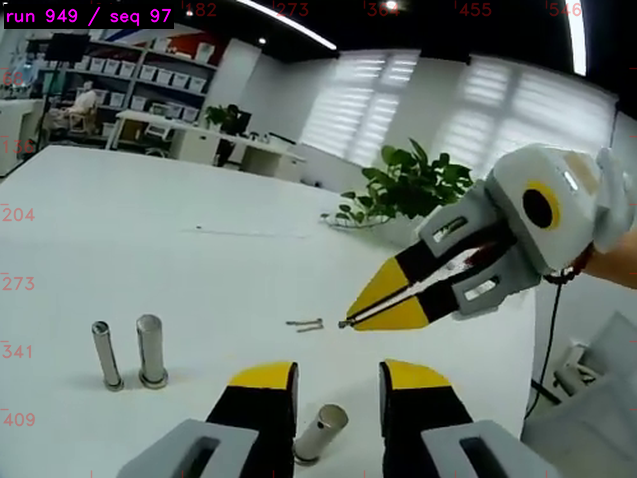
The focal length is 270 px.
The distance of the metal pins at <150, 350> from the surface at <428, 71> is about 3.6 metres.
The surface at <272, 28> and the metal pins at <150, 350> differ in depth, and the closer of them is the metal pins at <150, 350>.
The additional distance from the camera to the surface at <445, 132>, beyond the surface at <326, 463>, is 2.3 metres.
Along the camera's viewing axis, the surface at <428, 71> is 2.7 metres out.
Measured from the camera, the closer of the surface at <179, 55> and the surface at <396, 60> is the surface at <396, 60>.
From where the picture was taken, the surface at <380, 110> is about 3.2 metres away.
